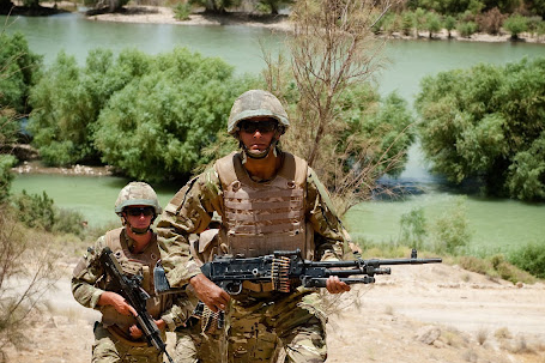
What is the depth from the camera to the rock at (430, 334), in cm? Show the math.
Edges: (416, 336), (440, 336)
Physical size across the line of sight ≈ 33.9 cm
Size in the image = 440 - 416 = 24 px
Focal length ≈ 1060 px
Depth = focal length * physical size / size in the image = 1060 * 33.9 / 24 = 1497.2 cm
